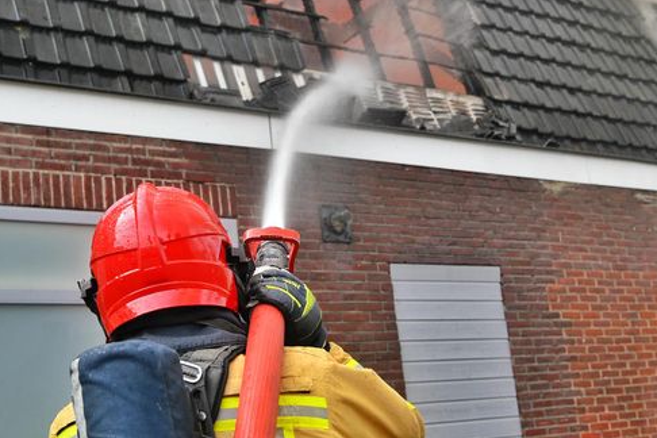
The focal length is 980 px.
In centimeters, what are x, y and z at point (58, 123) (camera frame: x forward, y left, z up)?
(519, 144, 51)

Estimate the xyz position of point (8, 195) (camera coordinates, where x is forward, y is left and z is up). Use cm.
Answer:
(496, 164, 12)

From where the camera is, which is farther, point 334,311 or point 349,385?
point 334,311

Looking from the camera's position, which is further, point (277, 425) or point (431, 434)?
point (431, 434)

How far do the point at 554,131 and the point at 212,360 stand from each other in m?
5.98

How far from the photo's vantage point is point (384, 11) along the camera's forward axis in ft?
27.0

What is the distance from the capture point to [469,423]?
6.56m

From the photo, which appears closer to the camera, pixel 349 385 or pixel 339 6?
pixel 349 385

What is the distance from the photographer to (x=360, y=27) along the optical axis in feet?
25.0

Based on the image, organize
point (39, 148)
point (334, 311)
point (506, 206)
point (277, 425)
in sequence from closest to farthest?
point (277, 425), point (39, 148), point (334, 311), point (506, 206)

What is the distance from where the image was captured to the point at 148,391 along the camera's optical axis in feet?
6.34

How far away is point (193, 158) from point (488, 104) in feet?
9.30

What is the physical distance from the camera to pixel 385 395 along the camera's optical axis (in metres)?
2.37

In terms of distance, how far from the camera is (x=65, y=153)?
5198 mm

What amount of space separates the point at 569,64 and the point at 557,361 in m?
2.72

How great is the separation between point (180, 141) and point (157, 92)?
314 millimetres

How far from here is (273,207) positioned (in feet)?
19.5

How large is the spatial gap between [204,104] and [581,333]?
11.4ft

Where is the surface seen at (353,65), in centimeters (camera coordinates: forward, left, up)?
(732, -19, 115)

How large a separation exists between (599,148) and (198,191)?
149 inches

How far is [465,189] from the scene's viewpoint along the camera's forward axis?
7029 mm

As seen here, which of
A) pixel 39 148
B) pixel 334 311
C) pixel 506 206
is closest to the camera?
pixel 39 148

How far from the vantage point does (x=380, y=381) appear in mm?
2387
